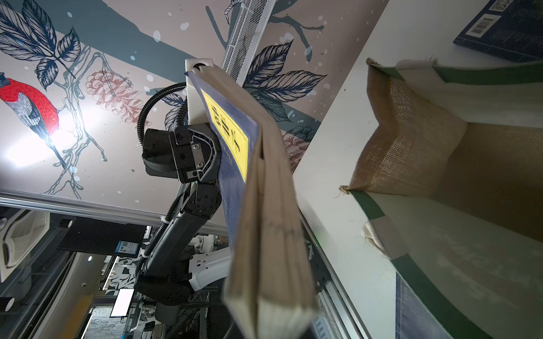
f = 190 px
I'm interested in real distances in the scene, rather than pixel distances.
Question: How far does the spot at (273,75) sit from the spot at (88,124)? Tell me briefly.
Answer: approx 56.8 cm

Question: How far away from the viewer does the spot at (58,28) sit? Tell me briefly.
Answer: 44.7 cm.

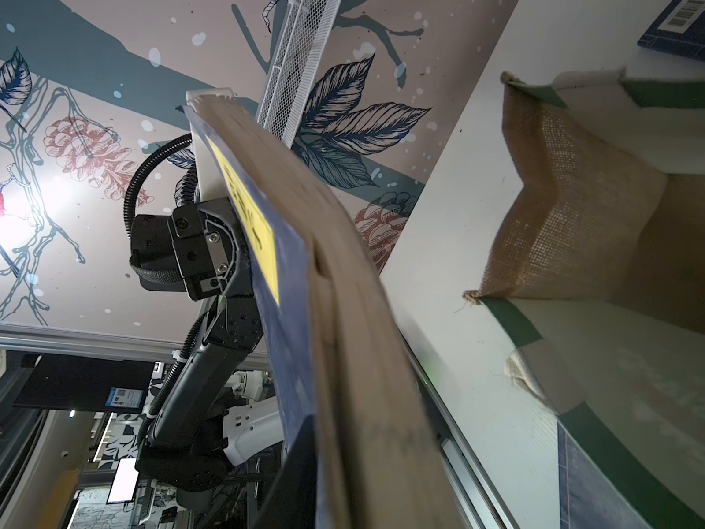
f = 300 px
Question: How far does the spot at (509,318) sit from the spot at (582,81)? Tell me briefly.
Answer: approx 13.9 cm

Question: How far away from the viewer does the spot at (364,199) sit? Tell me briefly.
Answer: 70.7 cm.

